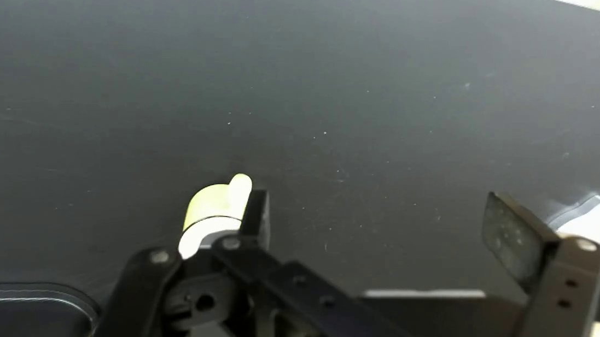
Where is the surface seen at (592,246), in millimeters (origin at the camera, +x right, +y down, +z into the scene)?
(83, 22, 114)

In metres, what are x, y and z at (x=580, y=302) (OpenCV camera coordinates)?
(0.059, 0.028, 0.084)

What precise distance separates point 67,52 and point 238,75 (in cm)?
18.0

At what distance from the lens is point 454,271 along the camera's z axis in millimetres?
670

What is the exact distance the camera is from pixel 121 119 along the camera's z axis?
467 mm

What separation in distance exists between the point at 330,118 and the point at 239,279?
41.6cm

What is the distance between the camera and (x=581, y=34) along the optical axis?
0.506m

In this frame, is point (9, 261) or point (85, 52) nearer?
point (85, 52)

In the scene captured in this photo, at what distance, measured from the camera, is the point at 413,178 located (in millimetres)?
567

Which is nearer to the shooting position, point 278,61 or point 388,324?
point 388,324

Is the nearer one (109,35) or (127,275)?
(127,275)

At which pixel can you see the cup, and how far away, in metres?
(209, 205), 0.476 metres

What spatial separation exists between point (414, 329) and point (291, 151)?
17.22 inches

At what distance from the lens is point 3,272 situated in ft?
1.758

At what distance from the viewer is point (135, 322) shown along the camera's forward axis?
3.36 inches

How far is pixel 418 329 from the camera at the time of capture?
86 millimetres

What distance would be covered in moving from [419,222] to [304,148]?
0.224 metres

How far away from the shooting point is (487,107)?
533mm
